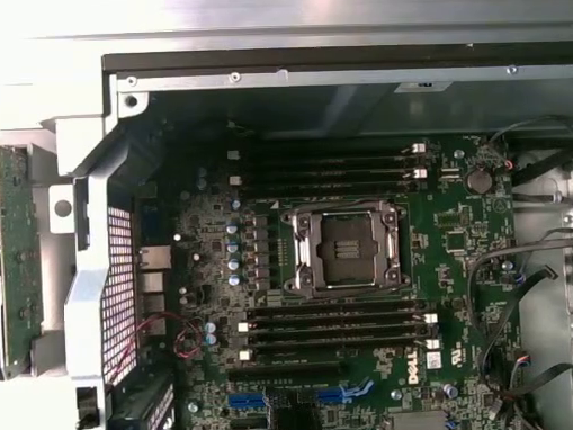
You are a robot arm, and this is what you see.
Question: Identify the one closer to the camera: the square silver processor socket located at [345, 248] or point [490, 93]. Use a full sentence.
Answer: Comparing the square silver processor socket located at [345, 248] with point [490, 93], the nearer to the camera is point [490, 93].

